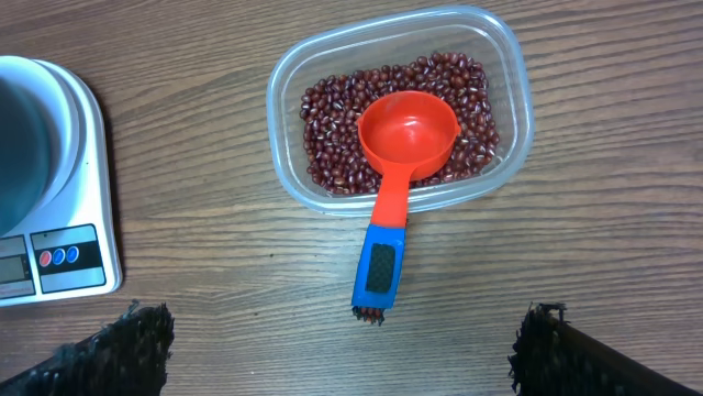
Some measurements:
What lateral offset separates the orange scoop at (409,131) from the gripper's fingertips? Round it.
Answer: 0.04 metres right
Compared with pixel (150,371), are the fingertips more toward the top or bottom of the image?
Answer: top
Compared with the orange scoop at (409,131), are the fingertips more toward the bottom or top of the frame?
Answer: bottom
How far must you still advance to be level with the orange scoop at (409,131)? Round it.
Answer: 0.18 metres
